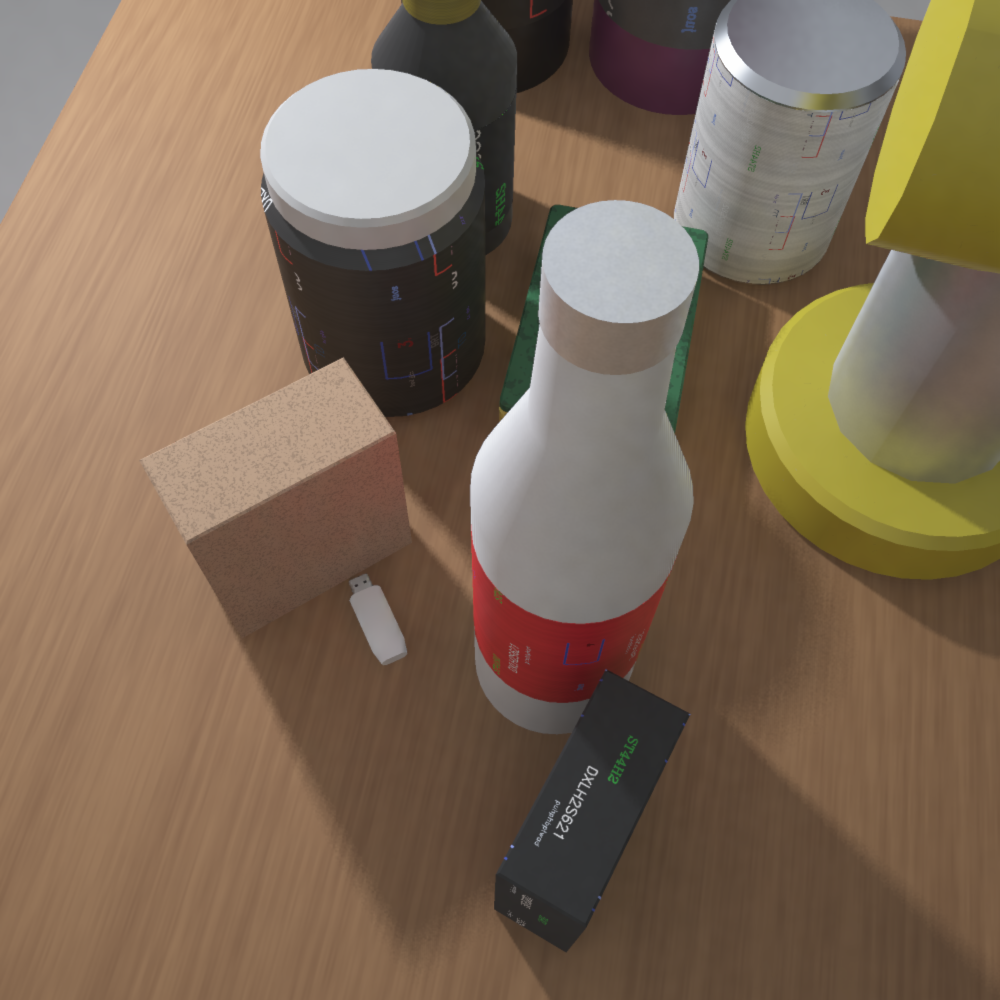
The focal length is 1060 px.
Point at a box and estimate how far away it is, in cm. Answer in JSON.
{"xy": [287, 495], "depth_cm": 34.5}
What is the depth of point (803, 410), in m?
0.42
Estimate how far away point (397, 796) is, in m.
0.38
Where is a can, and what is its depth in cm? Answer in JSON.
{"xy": [785, 130], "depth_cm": 40.8}
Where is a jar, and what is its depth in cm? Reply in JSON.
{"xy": [380, 233], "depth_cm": 35.5}
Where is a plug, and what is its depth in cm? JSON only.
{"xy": [377, 620], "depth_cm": 40.7}
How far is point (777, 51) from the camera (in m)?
0.41
